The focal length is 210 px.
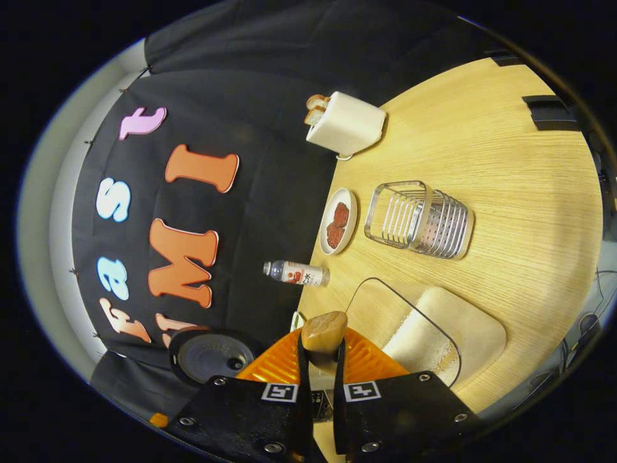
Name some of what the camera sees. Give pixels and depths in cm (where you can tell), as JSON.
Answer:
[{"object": "white toaster", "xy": [346, 123], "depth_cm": 38.7}, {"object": "wooden spoon", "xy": [324, 332], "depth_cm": 10.4}, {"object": "wire chopstick holder", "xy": [420, 221]}, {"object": "wooden table", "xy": [516, 167]}, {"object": "small bottle", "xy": [296, 273], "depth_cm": 53.2}]

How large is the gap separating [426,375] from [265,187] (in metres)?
0.76

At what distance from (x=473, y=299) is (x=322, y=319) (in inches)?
7.25

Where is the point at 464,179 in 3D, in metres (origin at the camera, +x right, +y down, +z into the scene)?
(0.205, -0.081, 0.205)

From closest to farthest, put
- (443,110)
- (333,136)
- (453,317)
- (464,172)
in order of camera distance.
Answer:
(453,317) → (464,172) → (443,110) → (333,136)

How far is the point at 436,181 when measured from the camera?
26.1 cm

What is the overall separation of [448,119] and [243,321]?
39.78 inches

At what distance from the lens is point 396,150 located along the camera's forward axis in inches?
15.12

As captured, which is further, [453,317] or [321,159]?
[321,159]

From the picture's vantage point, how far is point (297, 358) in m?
0.09

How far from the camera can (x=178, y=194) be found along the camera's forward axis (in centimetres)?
66.7

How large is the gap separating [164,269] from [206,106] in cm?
77.4

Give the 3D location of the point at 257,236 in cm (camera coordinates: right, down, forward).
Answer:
(-19.4, 2.3, 76.4)

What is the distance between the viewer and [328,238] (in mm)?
627

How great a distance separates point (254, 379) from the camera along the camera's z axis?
7.1 cm

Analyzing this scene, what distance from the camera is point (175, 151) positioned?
2.073ft

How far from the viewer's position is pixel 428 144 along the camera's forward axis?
0.28 metres

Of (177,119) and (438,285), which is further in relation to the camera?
(177,119)
